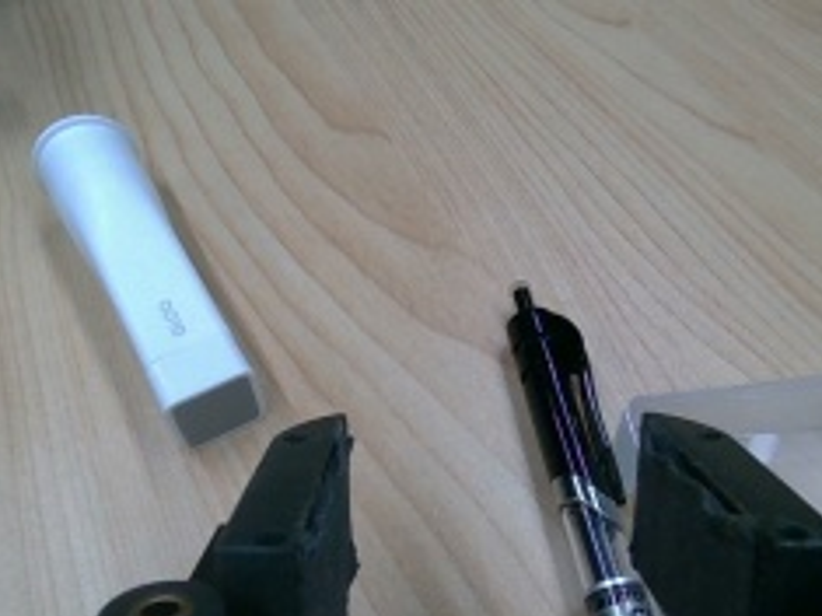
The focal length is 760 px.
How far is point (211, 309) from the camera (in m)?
0.163
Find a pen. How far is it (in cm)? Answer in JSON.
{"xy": [547, 341], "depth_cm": 17.2}
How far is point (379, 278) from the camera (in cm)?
19.4
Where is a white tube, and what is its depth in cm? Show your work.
Pixel: (89, 166)
Edge pixels: (111, 293), (188, 253)
Span in pixels = sqrt((188 - 111)^2 + (293 - 253)^2) = 87 px
Actual span: about 1.9 cm
Distance from the camera = focal length * actual span / span in pixels = 760 * 1.9 / 87 = 16.6 cm
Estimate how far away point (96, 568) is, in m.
0.153
